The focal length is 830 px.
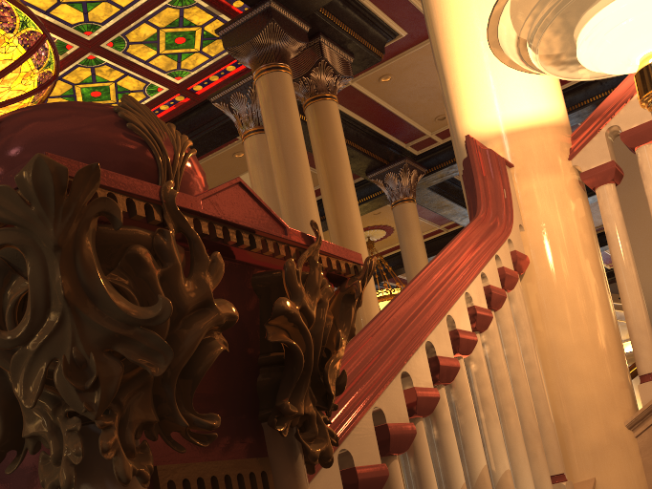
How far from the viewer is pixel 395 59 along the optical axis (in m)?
10.2

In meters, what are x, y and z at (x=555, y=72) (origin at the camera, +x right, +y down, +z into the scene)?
(0.47, -0.35, 1.82)

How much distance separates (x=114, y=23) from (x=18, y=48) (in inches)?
36.4

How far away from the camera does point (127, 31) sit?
875cm

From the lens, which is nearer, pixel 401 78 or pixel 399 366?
pixel 399 366

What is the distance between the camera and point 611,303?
7.81ft

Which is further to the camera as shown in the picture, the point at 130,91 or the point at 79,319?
the point at 130,91

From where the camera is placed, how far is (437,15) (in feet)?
8.88

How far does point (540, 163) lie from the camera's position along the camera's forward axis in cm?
244

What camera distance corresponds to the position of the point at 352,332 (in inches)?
39.6

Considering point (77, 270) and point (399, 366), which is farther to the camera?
point (399, 366)

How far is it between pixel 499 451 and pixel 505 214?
73 centimetres

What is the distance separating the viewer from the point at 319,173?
879 cm

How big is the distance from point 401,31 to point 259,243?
30.1 ft

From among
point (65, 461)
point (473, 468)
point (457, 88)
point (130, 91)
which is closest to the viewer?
point (65, 461)

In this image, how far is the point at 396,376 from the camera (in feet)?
4.74

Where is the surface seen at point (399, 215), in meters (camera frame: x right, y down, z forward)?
(1.03, -0.39, 12.14)

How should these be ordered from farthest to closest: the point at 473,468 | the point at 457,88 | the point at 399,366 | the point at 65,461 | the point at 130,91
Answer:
the point at 130,91, the point at 457,88, the point at 473,468, the point at 399,366, the point at 65,461

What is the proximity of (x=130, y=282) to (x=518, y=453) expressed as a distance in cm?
141

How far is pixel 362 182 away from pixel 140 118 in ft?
41.0

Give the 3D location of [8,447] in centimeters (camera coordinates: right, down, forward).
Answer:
(-27, 17, 71)

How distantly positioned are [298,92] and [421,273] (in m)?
7.48

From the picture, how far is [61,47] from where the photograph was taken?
8.76m
